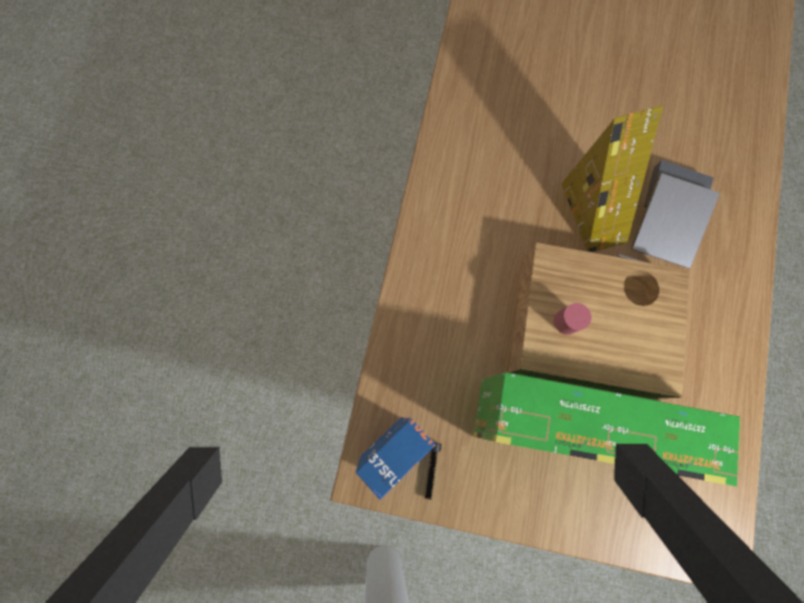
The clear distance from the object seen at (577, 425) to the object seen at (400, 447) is 6.8 centimetres.
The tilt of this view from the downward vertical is 12 deg.
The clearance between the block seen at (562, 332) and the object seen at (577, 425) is 1.5 centimetres.
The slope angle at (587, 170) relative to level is 90 deg.
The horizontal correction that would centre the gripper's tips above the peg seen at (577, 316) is 24.9 centimetres.
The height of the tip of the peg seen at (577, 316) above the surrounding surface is 3.7 centimetres.
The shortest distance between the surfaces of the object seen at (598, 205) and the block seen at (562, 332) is 1.8 centimetres.
